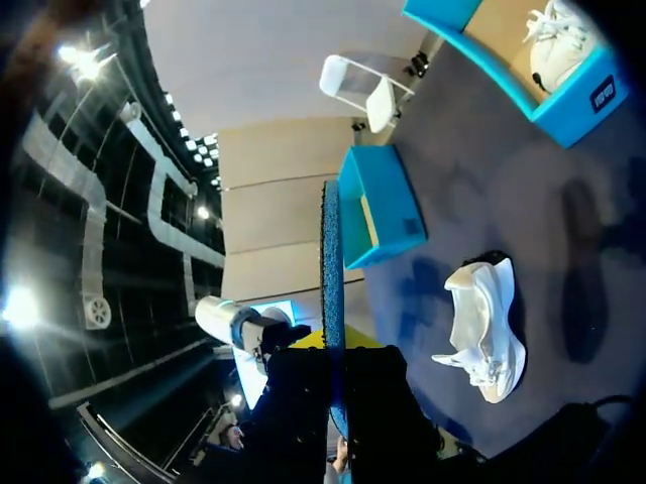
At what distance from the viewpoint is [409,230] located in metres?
0.508

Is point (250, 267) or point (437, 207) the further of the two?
point (250, 267)

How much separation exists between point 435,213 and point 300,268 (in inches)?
73.37

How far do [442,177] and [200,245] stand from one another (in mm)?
6458

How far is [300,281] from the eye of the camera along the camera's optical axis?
2.082 m

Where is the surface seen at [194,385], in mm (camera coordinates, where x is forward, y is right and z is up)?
(3872, -3890, -3743)

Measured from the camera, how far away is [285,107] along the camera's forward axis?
1.474m

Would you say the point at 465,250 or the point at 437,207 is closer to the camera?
the point at 465,250

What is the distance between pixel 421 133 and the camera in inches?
17.30

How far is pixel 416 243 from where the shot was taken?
53.6 cm

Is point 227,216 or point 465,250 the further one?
point 227,216

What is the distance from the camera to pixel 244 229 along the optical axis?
2.339m

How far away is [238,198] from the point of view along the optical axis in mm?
2331

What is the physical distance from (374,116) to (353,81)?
15.27 inches

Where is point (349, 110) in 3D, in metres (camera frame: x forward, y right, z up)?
(1.617, 0.109, 1.233)

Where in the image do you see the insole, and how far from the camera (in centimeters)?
(332, 273), 8.8 centimeters

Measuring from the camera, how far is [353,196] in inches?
34.22

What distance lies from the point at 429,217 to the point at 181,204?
20.028 ft

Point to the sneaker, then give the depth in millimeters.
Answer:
[490,328], 233 millimeters
